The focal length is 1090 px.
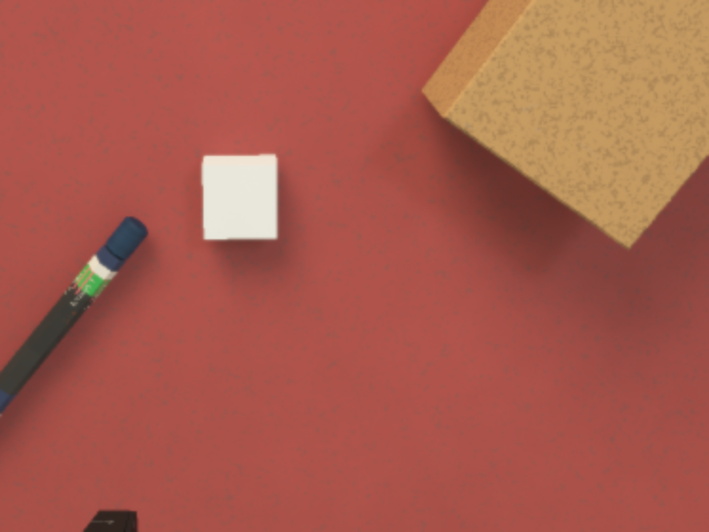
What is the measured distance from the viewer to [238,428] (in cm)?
37.3

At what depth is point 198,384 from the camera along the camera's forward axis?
36.6cm

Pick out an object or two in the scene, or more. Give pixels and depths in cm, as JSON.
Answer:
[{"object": "block", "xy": [240, 198], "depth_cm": 33.3}, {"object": "pencil", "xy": [40, 344], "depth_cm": 34.7}]

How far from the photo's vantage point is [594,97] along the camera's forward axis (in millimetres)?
302

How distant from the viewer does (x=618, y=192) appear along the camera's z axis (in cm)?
31.2

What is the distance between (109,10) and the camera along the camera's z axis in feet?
1.055

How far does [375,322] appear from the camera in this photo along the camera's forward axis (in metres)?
0.364

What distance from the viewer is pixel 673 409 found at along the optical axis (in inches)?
15.14

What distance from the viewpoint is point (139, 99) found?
332 mm
